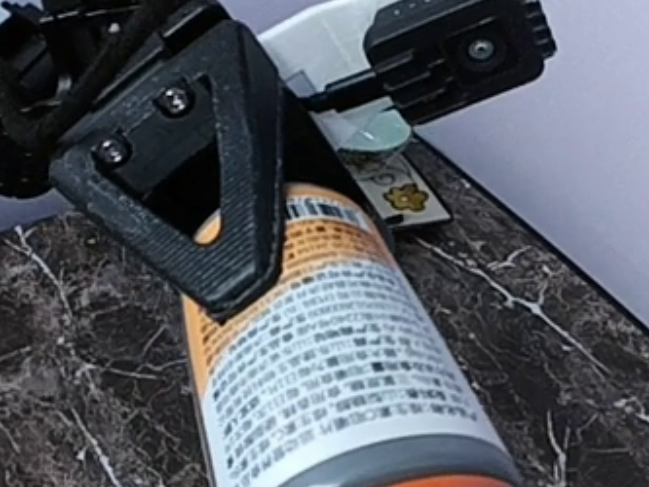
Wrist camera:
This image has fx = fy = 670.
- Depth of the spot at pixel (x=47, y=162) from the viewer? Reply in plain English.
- That's 170 mm.
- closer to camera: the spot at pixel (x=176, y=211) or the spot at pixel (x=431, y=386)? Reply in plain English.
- That would be the spot at pixel (x=431, y=386).
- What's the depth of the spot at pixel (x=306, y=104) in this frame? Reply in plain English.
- About 214 mm.
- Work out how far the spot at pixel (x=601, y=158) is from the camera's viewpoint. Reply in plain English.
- I'd say 667 mm.
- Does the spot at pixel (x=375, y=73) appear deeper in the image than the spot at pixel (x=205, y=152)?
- yes
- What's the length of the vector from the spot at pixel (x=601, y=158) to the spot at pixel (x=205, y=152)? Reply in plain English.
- Roughly 598 mm.
